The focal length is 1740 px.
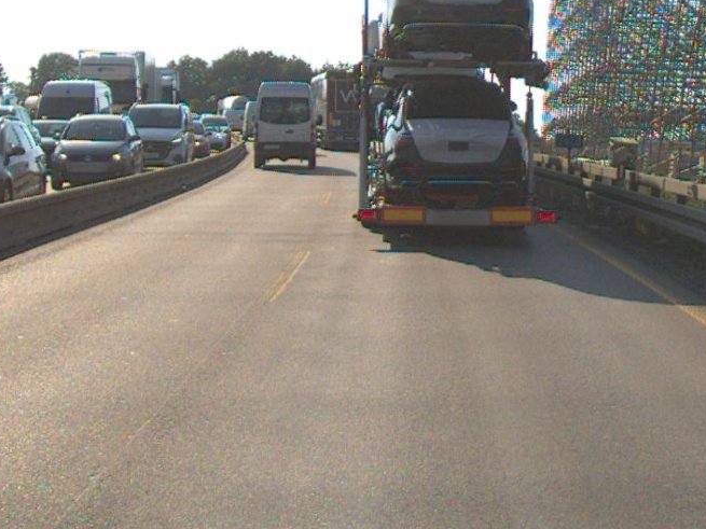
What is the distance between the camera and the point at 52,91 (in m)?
57.1

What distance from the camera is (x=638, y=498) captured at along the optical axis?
23.7 ft

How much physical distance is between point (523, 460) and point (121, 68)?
197 ft

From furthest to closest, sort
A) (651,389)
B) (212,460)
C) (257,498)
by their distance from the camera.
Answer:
(651,389) > (212,460) > (257,498)

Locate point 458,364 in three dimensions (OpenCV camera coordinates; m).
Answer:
(0.68, 0.61, 11.26)

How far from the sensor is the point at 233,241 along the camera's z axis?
73.0 ft

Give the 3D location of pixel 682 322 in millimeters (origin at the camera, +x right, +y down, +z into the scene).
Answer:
(2586, 437, 13594)

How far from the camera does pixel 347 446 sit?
8.46 metres

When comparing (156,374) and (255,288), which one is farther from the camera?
(255,288)

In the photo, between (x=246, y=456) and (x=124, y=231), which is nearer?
(x=246, y=456)

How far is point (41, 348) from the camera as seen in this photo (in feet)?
39.1

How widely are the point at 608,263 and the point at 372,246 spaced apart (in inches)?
139

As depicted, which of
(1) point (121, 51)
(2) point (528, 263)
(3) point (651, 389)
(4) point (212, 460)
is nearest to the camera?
(4) point (212, 460)

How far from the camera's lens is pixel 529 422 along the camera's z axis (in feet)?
29.8

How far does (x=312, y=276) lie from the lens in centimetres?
1757

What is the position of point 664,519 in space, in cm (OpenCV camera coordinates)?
(123, 96, 691)

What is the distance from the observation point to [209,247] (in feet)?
69.4

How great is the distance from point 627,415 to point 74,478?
319 centimetres

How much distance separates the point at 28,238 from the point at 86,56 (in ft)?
152

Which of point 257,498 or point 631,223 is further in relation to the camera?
point 631,223

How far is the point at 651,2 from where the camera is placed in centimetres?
6673

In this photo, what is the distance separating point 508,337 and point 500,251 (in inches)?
326

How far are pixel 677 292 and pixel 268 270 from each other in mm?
4456
